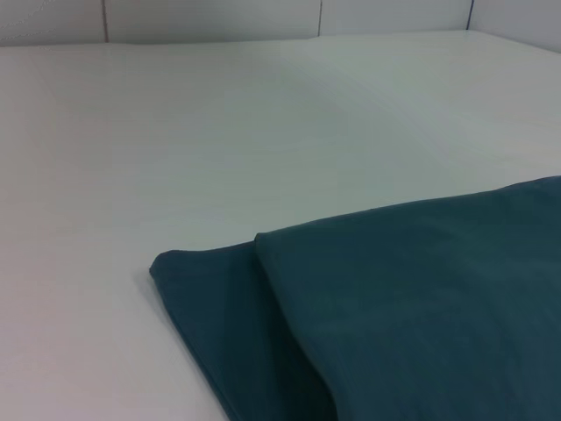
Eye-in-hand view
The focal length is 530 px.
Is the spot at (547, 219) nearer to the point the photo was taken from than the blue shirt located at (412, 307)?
No
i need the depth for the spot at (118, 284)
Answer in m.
Approximately 0.329m
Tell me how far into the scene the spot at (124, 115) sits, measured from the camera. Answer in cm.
Approximately 60.2cm
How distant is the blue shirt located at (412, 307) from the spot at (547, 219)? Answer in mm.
Approximately 184mm
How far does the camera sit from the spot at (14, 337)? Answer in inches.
Approximately 11.2in
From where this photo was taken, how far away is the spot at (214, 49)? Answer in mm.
Approximately 917mm
